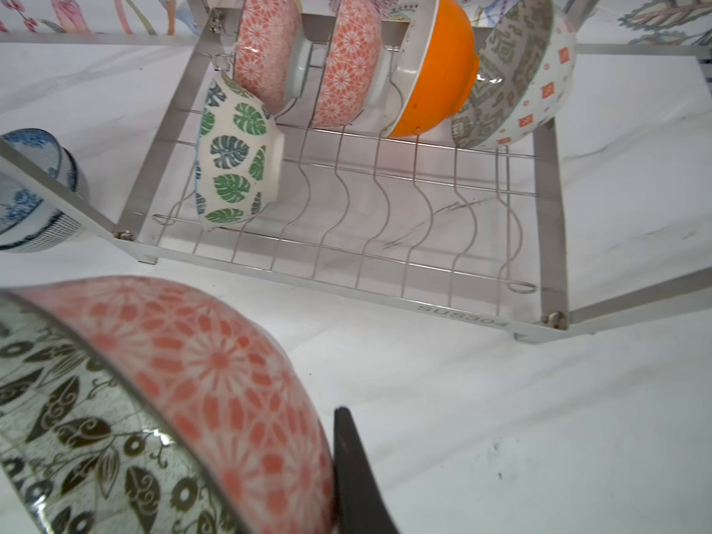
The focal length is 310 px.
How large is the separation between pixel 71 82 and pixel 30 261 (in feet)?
0.821

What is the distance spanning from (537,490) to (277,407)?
0.290m

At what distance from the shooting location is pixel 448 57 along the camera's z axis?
24.2 cm

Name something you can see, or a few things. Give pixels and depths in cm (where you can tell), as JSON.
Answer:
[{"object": "green-leaf bowl", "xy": [233, 156], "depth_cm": 20.0}, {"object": "black-and-white floral bowl", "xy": [179, 398], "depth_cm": 5.1}, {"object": "dish rack", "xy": [358, 295]}]

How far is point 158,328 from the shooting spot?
5.8 centimetres

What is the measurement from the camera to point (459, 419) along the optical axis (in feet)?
0.919

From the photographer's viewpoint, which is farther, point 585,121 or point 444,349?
point 585,121

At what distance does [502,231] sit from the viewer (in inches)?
13.21

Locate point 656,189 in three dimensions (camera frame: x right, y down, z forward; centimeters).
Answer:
(30.8, -7.7, 36.3)

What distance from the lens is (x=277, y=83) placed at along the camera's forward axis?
10.26 inches

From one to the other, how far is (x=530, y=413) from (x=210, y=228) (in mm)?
306

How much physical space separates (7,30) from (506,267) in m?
0.812

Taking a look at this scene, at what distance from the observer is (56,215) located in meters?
0.244

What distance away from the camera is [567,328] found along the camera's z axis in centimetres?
24.0

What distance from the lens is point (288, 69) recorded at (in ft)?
0.857

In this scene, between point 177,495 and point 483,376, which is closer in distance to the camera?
point 177,495

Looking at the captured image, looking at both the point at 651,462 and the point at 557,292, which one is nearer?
the point at 557,292

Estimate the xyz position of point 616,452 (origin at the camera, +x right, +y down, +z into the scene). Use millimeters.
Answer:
(205, 138, 283)
